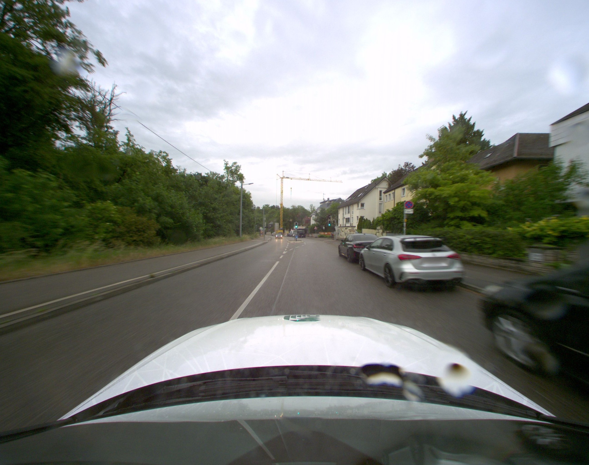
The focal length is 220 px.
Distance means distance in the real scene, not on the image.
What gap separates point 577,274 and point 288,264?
9.10 m

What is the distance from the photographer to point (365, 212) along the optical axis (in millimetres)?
46815

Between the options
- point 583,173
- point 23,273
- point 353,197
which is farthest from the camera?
point 353,197

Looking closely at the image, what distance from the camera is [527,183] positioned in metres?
10.0

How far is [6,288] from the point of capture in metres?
5.30

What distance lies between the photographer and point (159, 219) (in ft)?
51.5

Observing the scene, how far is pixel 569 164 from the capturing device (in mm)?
9076

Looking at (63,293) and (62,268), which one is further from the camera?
(62,268)

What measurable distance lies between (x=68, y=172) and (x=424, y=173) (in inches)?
868

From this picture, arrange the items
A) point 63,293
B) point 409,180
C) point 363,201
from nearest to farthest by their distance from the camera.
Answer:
point 63,293, point 409,180, point 363,201

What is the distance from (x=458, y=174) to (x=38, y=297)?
17929mm

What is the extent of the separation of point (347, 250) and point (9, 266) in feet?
37.0

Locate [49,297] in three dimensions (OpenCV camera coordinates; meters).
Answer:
(-5.41, 1.41, 4.78)

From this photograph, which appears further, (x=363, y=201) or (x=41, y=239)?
(x=363, y=201)

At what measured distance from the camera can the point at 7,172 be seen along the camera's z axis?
7833mm

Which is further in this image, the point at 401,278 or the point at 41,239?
the point at 41,239

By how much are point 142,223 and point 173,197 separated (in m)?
5.92

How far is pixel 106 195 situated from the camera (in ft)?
53.1

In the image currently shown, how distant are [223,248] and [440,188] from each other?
16.3 meters

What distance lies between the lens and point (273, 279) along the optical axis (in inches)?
282

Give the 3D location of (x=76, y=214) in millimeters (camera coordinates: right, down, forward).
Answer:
(-9982, -728, 9923)

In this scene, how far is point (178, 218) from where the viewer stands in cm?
1727

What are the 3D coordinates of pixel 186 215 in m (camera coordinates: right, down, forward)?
(-8.84, -1.20, 17.36)
